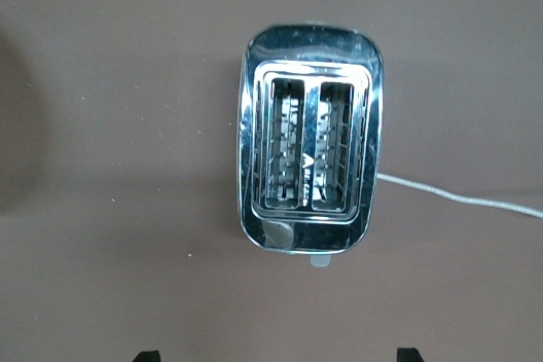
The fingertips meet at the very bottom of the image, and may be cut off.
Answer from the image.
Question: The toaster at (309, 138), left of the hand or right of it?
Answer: Hmm, right.

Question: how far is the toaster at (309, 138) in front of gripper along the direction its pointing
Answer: The toaster at (309, 138) is 27.7 cm ahead.

